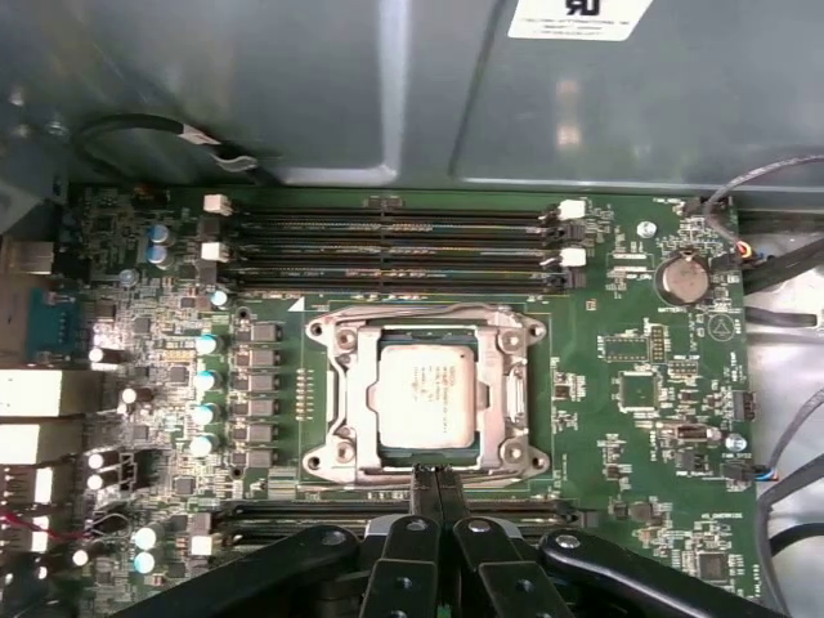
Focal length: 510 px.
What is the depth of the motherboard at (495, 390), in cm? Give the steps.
Physical size ≈ 28.2 cm
Endpoints: (102, 401), (747, 383)
Size in pixels = sqrt((747 - 102)^2 + (401 - 383)^2) = 645 px
Distance from the camera = focal length * physical size / size in pixels = 510 * 28.2 / 645 = 22.3 cm
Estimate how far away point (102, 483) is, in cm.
20.1
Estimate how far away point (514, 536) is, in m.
0.112
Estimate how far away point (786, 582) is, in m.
0.229
